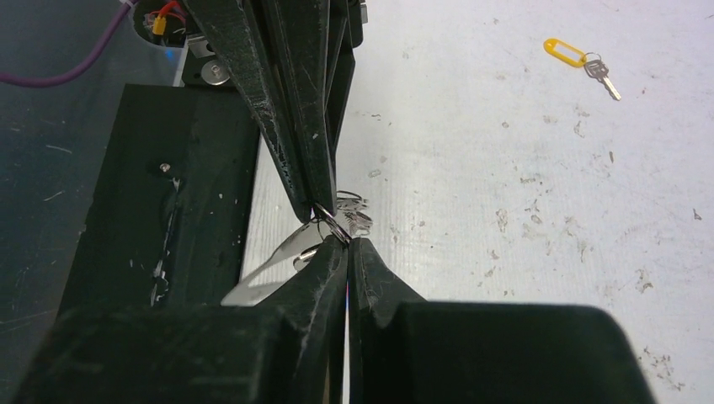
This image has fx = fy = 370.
Which way should the silver key at pixel (596, 69) slide to reach the farther side edge of the photo, right or left? Answer: left
Is the statement 'the silver key at pixel (596, 69) is to the left of the gripper, as the camera sees it' false or true? Answer: false
